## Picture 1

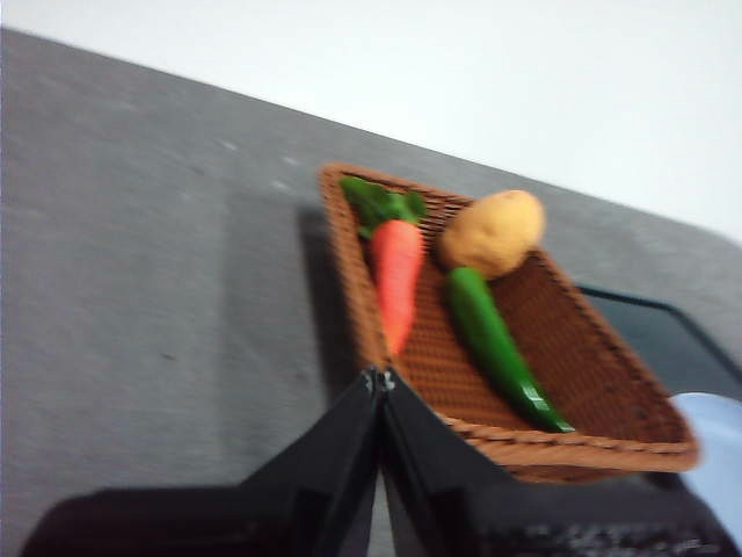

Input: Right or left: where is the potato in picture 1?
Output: right
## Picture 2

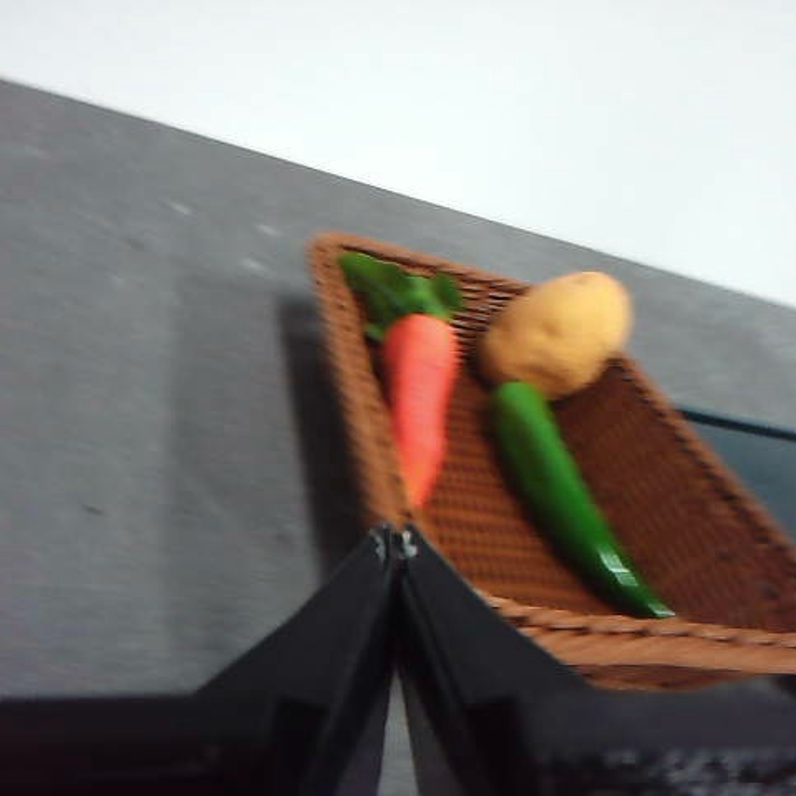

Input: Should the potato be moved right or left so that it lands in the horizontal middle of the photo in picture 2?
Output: left
